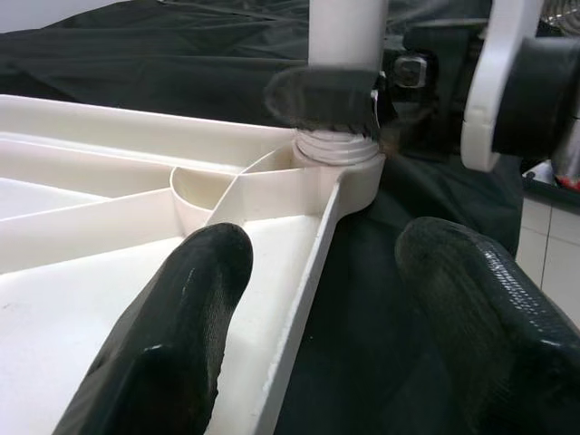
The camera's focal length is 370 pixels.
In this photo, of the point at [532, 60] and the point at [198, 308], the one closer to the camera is the point at [198, 308].
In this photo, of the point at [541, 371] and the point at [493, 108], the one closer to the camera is the point at [541, 371].
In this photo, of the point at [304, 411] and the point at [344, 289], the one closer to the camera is the point at [304, 411].
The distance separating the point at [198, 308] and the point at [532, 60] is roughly 13.7 cm.
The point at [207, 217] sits 18.5 cm from the camera.
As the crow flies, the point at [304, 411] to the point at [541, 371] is 11.3 cm.
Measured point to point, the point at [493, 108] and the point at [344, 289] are 11.2 cm apart.
